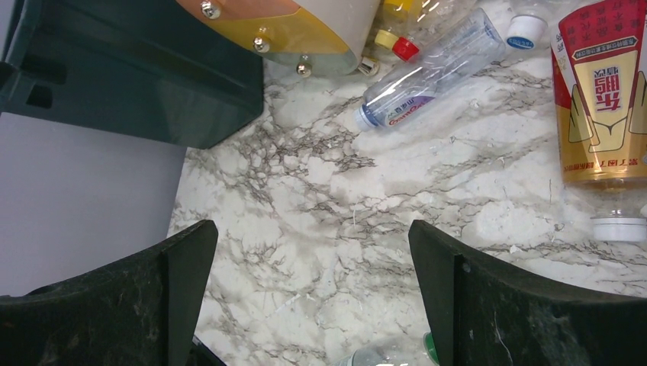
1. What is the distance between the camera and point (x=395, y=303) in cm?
38.6 centimeters
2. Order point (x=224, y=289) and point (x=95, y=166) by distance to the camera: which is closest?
point (x=224, y=289)
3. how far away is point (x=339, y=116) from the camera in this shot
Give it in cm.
49.5 centimeters
